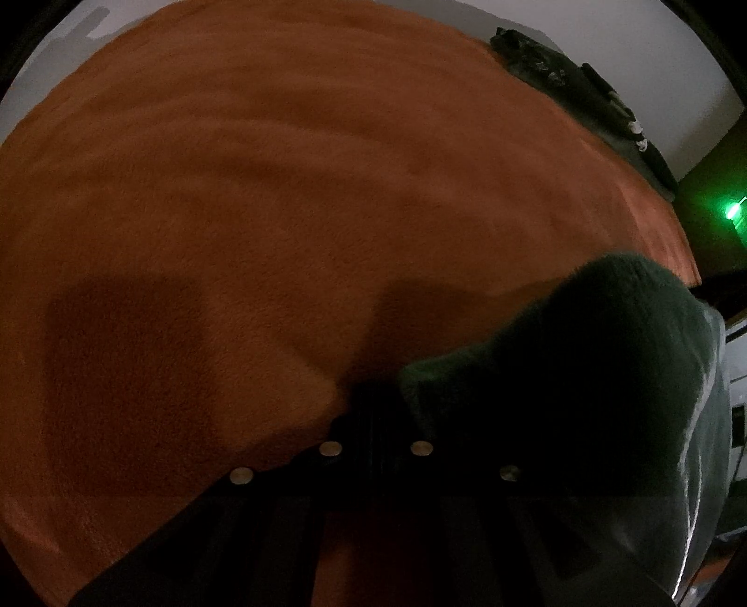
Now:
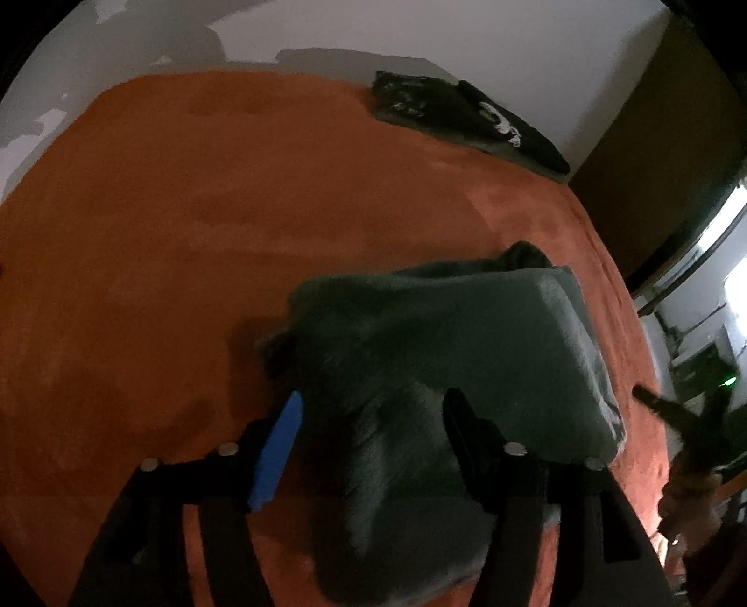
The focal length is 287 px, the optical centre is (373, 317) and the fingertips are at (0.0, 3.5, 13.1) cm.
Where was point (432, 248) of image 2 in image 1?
[606, 247]
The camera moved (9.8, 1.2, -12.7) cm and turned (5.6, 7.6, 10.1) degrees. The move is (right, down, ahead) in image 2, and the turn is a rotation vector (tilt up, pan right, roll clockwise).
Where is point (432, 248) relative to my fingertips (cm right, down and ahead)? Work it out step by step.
Match in image 1: (606, 247)
Lens distortion: too large to triangulate
Depth by eye ~ 34.7 cm
Right of the camera ~ 7.3 cm
Down from the camera ~ -8.7 cm
Offset = (right, down, depth) - fingertips = (7.3, -8.7, 34.7) - (0.0, 3.5, 13.1) = (7.3, -12.2, 21.6) cm
Between the fingers? no
